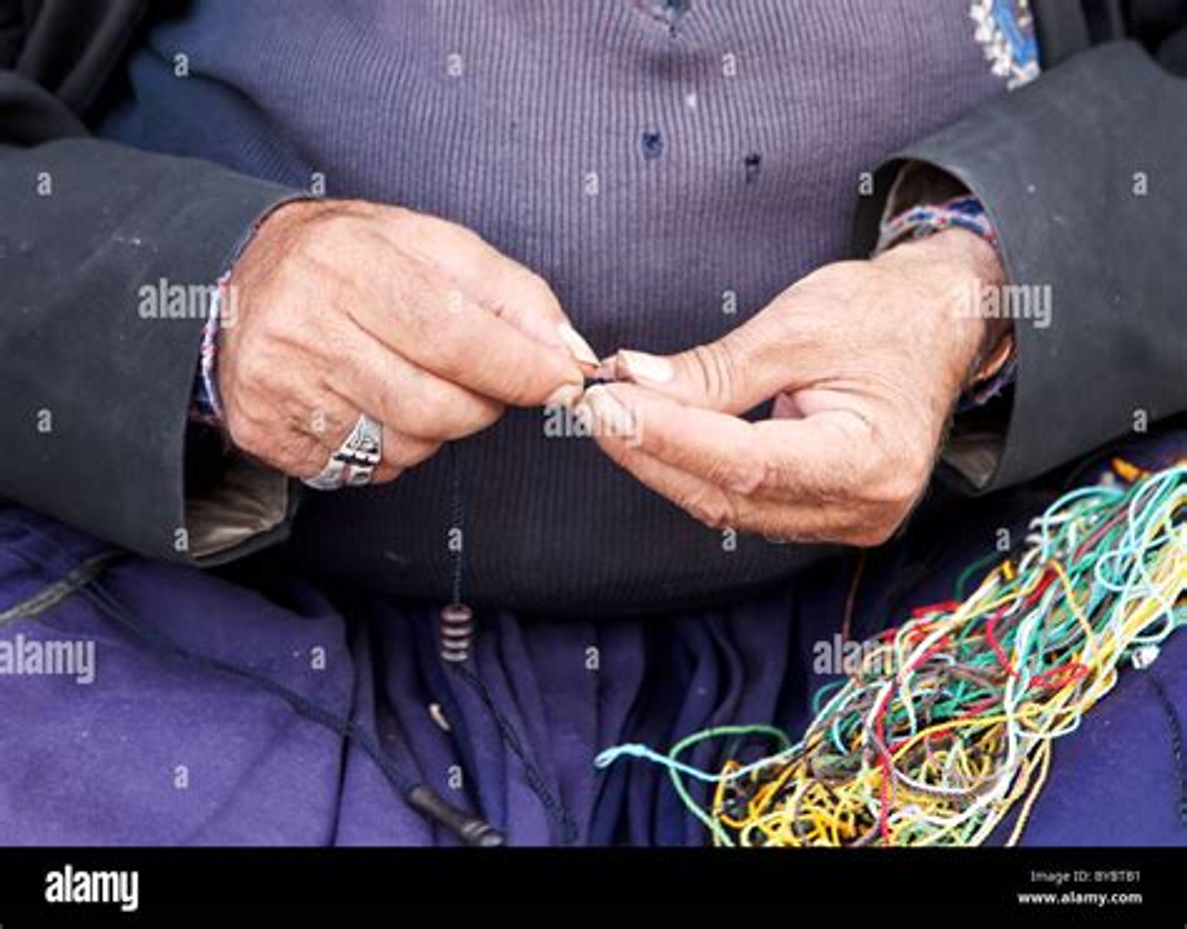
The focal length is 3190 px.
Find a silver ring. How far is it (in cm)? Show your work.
Position in the image: (354, 459)
Endpoints: (324, 489), (381, 424)
Span in the image = √((381 − 324)² + (489 − 424)²) = 86 px
True span ≈ 2.7 cm
Depth = focal length × true span ÷ span in the image = 3190 × 2.7 ÷ 86 = 100.2 cm
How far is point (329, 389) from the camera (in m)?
0.98
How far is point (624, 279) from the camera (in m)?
1.04
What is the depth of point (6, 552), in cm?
105.0
